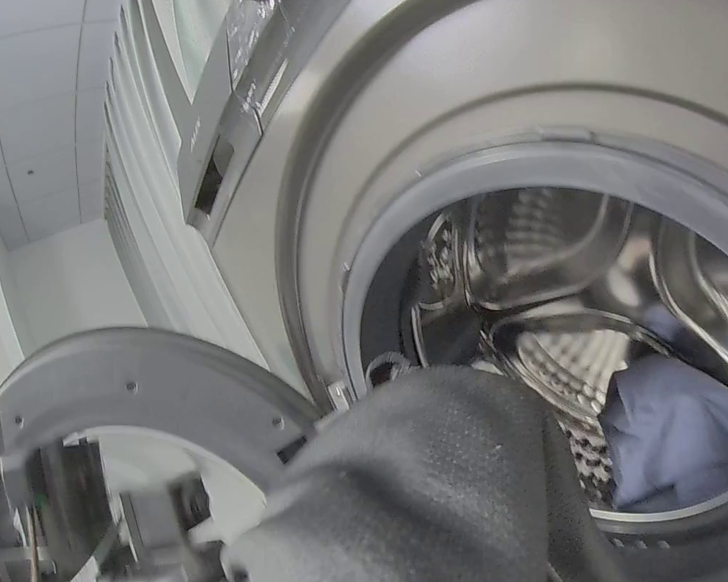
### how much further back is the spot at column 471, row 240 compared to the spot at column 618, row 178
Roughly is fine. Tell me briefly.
42 cm more distance.

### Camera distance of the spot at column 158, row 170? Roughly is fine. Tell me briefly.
That's 180 cm.

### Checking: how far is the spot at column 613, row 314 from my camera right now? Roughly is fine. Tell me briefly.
Estimated at 37 cm.

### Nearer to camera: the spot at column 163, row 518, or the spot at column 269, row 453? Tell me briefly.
Going with the spot at column 163, row 518.

